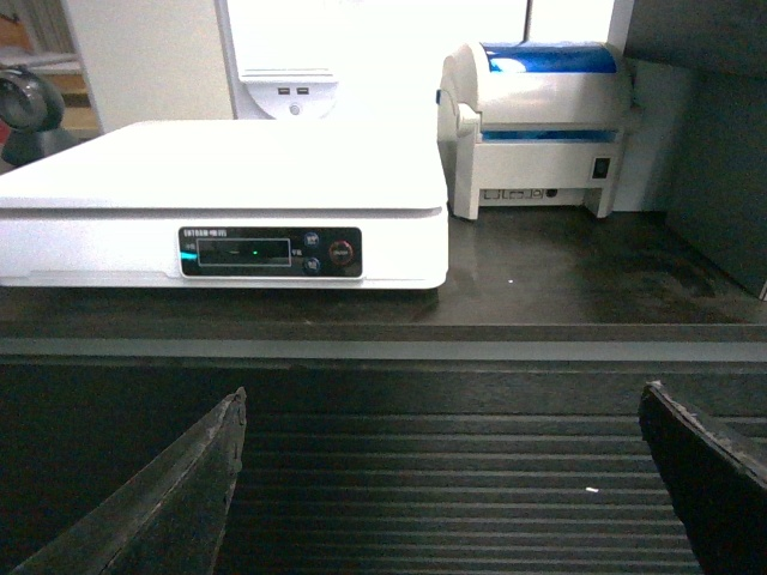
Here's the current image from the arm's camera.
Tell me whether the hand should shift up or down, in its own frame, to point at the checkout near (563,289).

In the gripper's frame, the vertical direction toward the checkout near (563,289) is down.

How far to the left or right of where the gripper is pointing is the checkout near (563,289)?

The TCP must translate sideways to align with the checkout near (563,289), by 12.9 cm to the right.

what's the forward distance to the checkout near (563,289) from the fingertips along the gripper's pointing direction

The checkout near (563,289) lies ahead of the gripper tips, along the gripper axis, by 27.4 cm.

